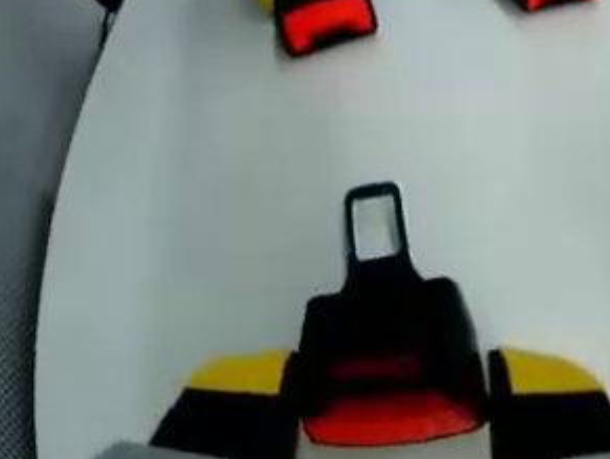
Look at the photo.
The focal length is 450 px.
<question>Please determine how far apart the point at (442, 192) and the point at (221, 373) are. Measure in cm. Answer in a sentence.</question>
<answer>That's roughly 10.1 centimetres.</answer>
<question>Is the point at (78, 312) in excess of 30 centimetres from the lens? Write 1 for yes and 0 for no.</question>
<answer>0</answer>
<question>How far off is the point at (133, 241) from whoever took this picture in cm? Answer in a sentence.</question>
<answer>Its depth is about 19.5 centimetres.</answer>
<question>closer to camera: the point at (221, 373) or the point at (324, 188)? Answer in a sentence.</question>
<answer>The closer one is the point at (221, 373).</answer>
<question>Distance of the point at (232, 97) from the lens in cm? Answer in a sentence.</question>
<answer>That's 22.1 centimetres.</answer>
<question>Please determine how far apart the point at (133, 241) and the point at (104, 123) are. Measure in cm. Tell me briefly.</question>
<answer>roughly 10.1 centimetres</answer>
